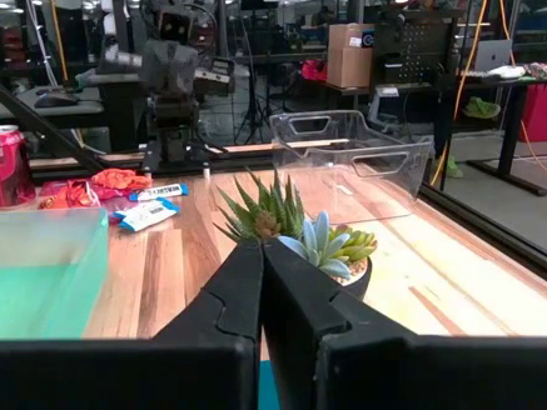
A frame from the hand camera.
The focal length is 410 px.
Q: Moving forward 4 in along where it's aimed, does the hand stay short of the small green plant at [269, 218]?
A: yes
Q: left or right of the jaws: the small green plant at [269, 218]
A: right
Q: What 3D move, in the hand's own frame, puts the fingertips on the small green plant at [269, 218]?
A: 1.0 in to the right, then 3.5 in down, then 8.3 in forward
